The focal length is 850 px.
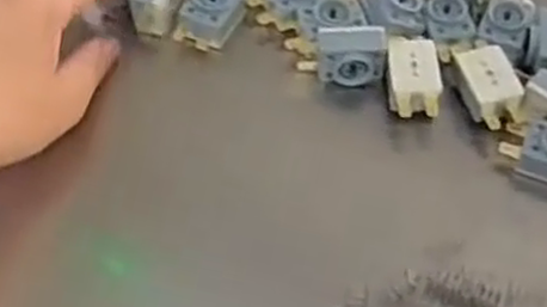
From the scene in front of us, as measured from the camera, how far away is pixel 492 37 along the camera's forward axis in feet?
1.58

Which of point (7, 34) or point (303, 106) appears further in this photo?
point (303, 106)

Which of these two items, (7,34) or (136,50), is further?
(136,50)

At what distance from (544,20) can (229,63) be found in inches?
7.23

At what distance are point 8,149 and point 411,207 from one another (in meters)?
0.20

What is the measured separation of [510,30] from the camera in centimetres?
48.2

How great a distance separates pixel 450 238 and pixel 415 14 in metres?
0.14

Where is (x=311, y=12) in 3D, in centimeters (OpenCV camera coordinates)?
(2.2, -8.1, 49.2)

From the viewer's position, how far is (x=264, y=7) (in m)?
0.51

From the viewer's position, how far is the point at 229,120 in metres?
0.48

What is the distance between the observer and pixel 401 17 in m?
0.49

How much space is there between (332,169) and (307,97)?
5.1 centimetres

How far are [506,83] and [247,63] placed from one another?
15.0 centimetres

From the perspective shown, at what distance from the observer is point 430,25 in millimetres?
490

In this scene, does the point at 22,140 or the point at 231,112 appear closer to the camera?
the point at 22,140

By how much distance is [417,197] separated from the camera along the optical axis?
1.468 ft

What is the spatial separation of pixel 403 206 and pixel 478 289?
67mm

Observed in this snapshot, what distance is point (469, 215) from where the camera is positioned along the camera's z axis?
0.44m

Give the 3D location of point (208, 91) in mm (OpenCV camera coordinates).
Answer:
(-37, -35, 495)

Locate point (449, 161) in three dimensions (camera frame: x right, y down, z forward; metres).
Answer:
(0.097, 0.004, 0.462)

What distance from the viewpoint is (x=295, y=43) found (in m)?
0.50
